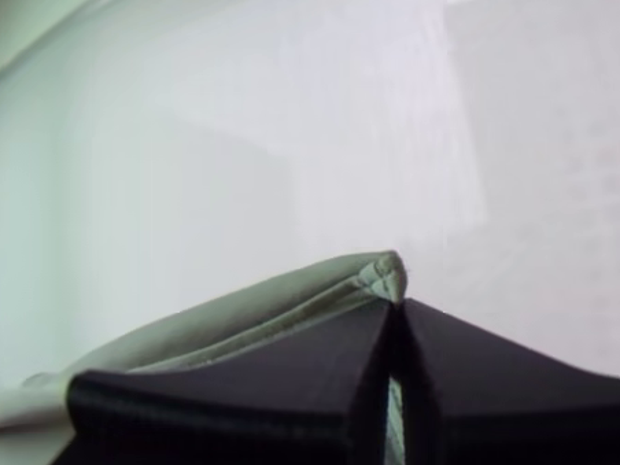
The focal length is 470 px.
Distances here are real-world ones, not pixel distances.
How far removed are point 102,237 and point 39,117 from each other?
0.386 m

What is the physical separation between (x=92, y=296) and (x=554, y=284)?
764 millimetres

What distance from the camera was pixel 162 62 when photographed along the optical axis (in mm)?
755

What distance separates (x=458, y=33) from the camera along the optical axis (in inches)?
21.11

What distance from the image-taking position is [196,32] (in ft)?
2.378

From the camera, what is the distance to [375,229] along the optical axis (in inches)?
22.77

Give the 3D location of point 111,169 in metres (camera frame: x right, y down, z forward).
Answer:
(-0.363, -0.105, 0.798)

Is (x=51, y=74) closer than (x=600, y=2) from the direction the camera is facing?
No

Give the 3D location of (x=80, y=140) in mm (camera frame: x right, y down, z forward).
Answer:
(-464, -168, 849)

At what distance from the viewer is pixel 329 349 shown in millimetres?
67

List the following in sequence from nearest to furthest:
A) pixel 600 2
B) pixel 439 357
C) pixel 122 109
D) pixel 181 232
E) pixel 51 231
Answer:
pixel 439 357 → pixel 600 2 → pixel 181 232 → pixel 122 109 → pixel 51 231

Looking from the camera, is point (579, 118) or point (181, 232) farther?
point (181, 232)

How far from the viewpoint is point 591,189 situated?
464mm

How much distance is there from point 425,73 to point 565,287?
1.029 ft

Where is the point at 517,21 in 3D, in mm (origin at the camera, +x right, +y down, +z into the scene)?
(252, -263, 503)

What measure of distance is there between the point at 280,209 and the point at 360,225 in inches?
4.59

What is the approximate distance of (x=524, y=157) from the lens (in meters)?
0.500

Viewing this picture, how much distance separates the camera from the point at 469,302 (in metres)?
0.525

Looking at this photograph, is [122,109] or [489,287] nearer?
[489,287]

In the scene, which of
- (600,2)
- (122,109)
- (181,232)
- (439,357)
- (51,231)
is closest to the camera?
(439,357)

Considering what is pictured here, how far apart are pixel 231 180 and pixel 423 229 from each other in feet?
0.942

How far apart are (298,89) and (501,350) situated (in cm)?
61.0

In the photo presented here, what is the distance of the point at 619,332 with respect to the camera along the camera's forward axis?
44.5cm
